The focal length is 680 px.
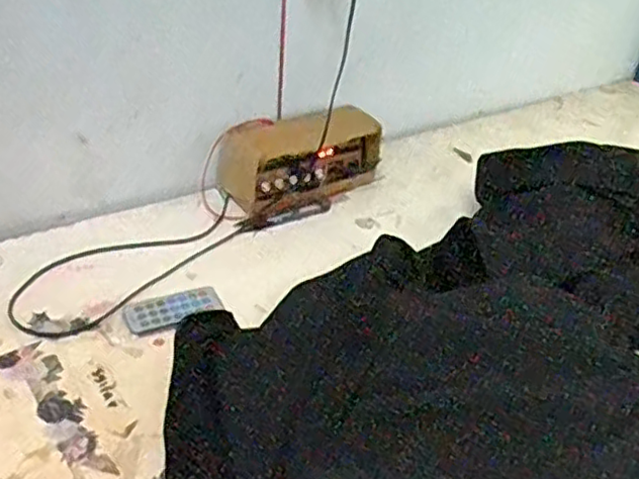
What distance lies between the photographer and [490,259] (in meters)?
0.61

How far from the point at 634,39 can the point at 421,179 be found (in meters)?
0.56

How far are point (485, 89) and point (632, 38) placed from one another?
330 mm

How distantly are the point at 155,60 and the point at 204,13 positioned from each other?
0.07m

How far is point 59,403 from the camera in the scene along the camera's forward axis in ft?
1.73

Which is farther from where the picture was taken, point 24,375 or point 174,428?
point 24,375

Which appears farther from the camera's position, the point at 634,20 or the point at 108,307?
the point at 634,20

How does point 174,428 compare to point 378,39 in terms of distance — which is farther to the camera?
point 378,39

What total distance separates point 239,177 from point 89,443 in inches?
14.69

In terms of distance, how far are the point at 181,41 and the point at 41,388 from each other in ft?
1.22

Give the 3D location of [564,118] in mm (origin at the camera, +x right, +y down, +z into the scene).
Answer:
(370, -182, 1028)

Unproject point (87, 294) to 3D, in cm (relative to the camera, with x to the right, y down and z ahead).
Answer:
(-21.3, 5.0, 62.4)

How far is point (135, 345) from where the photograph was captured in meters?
0.58

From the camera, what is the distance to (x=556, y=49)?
3.424 feet

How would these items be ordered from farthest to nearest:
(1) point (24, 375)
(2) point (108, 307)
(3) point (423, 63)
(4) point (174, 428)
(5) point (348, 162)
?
(3) point (423, 63) → (5) point (348, 162) → (2) point (108, 307) → (1) point (24, 375) → (4) point (174, 428)

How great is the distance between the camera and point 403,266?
0.62m

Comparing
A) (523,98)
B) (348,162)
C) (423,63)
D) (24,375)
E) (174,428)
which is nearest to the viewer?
(174,428)

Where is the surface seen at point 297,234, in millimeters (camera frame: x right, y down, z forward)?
(-23, -5, 717)

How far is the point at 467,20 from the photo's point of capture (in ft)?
3.04

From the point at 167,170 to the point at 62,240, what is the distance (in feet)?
0.46

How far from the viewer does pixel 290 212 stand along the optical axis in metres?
0.76

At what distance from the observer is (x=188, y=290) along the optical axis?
2.095 ft

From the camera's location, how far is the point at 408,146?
923mm
